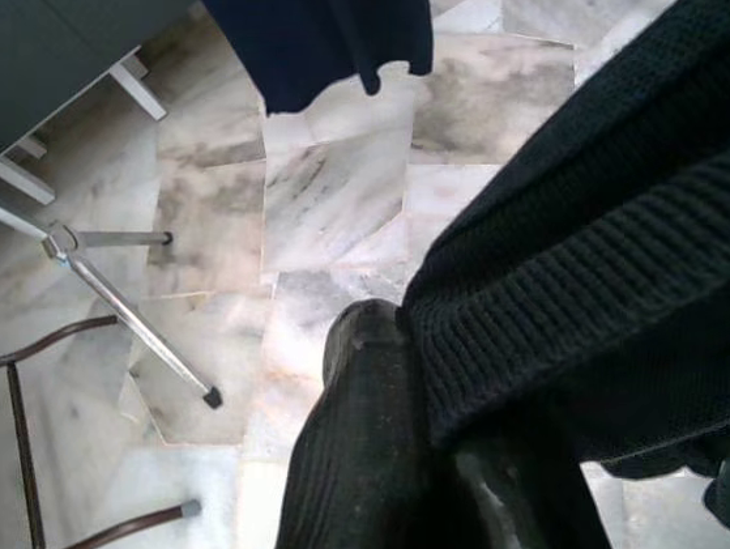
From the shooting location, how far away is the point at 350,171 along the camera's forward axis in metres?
1.064

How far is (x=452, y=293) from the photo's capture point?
0.243 ft

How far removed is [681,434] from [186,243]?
1.140 m

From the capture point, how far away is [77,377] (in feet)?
3.571

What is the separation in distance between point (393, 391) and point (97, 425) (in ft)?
3.648

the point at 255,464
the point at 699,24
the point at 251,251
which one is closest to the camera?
the point at 699,24

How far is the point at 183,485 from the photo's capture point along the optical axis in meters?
0.877

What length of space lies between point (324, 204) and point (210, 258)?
26.7cm

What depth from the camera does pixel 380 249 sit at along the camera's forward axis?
948 millimetres

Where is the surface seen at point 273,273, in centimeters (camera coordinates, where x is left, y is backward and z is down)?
(17.4, -101.6, 0.0)

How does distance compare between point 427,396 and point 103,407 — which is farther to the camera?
point 103,407

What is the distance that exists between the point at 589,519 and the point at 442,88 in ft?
3.621

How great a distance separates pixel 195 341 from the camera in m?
1.011

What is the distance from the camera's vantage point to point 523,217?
0.067 m

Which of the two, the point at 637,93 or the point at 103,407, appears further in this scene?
the point at 103,407

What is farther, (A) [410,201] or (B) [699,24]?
(A) [410,201]

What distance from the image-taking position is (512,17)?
109.3 cm

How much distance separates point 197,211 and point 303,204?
27.5cm

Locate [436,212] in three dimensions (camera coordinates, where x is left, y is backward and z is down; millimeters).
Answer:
(-129, -939, -110)

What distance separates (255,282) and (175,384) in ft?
0.786

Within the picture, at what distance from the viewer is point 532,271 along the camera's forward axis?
0.197ft

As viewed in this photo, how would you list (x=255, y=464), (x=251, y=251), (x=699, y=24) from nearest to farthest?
(x=699, y=24), (x=255, y=464), (x=251, y=251)

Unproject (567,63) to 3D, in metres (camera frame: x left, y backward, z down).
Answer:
(-0.379, -0.982, -0.394)
